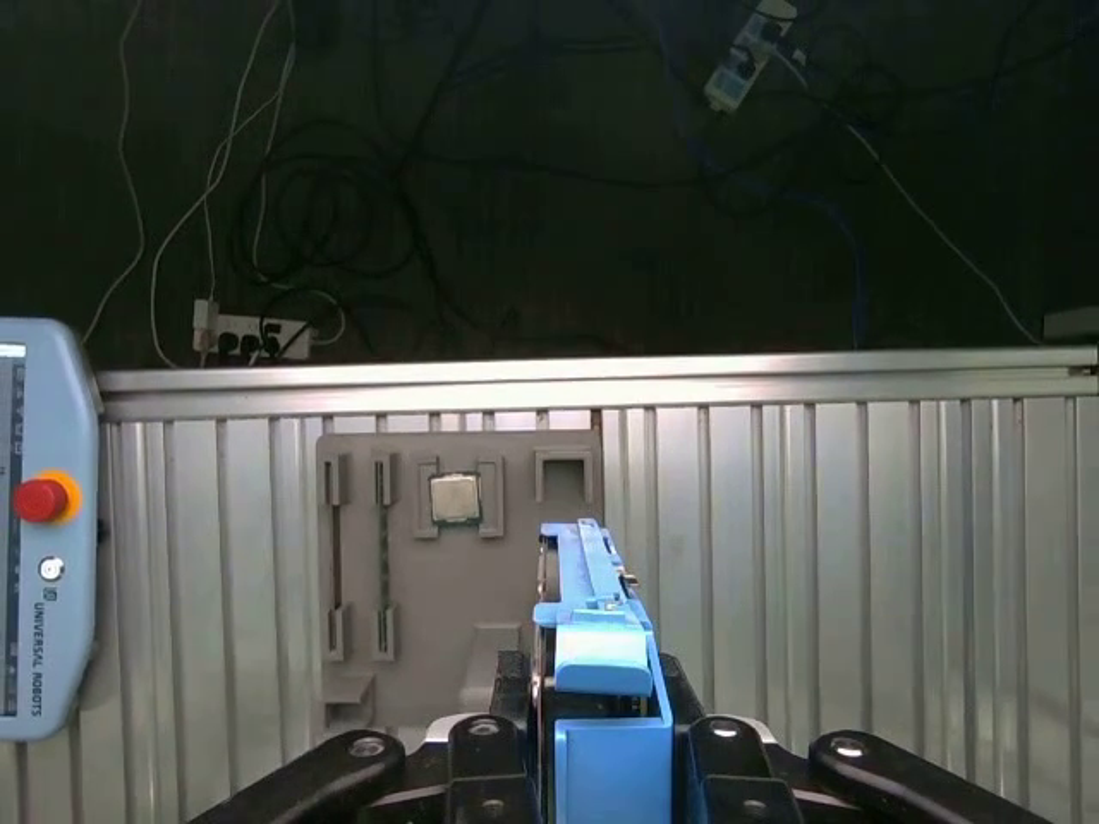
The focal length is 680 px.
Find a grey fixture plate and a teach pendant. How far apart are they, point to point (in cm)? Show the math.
Grey fixture plate: at (455, 569), depth ≈ 49.7 cm
Teach pendant: at (35, 569), depth ≈ 46.7 cm
Gap across the image ≈ 28.9 cm
Depth gap = 49.7 − 46.7 = 3.0 cm
Straight-line distance = √(gap across the image² + depth gap²) = √(28.9² + 3.0²) = 29.1 cm
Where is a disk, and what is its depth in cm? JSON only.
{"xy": [593, 653], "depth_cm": 12.7}
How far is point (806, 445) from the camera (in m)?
0.509
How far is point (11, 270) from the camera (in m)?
1.331
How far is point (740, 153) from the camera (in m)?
1.333
